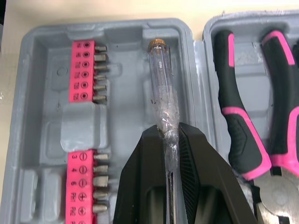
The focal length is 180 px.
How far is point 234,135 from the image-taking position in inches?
4.36

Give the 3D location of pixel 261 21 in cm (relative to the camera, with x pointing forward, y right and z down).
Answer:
(12.7, 7.6, -6.3)

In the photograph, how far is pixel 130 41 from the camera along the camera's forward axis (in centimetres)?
13.5

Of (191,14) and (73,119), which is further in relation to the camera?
(191,14)

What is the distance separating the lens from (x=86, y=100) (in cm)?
11.9

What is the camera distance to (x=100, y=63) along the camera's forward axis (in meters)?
0.130

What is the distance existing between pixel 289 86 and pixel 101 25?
0.132 meters

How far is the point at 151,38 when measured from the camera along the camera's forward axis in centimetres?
12.7

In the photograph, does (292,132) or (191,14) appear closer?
(292,132)

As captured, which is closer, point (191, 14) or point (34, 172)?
point (34, 172)

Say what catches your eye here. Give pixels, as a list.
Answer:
- clear-handled screwdriver (161, 78)

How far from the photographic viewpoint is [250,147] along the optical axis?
0.107 metres

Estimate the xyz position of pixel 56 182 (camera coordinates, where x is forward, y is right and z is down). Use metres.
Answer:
(0.111, -0.058, 0.043)

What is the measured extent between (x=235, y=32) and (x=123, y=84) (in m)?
0.088

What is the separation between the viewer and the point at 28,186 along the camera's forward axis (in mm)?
108

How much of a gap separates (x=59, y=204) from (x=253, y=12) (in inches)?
6.96

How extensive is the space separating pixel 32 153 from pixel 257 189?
0.453ft

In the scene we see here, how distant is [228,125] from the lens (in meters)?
0.113
